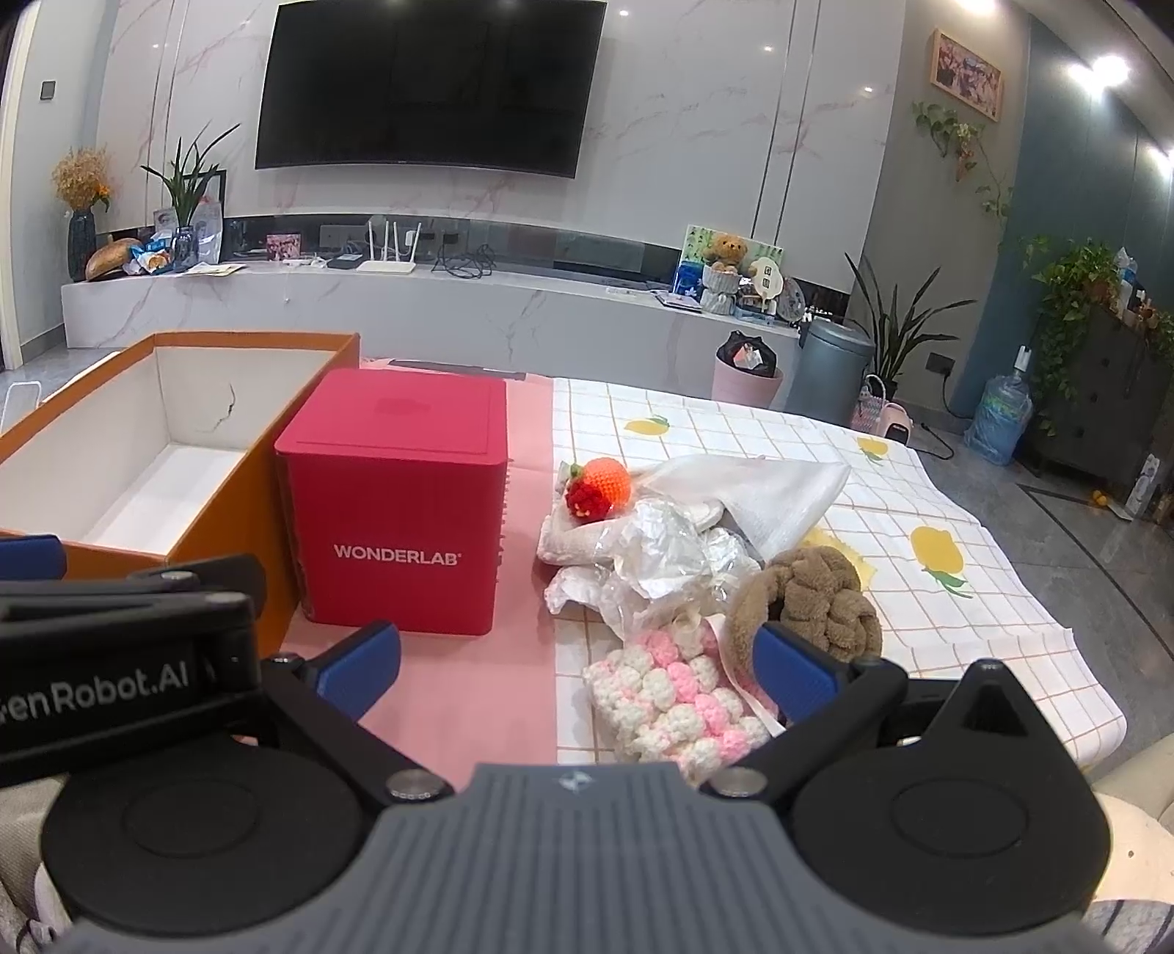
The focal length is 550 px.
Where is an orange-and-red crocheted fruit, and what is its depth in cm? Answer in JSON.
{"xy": [599, 489], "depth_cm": 38.3}
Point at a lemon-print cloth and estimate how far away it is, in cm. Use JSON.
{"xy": [954, 661], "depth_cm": 32.8}
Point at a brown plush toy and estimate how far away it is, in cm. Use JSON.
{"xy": [815, 599], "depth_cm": 25.9}
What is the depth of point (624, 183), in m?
1.667
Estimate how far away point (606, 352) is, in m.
1.739
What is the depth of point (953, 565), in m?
0.448
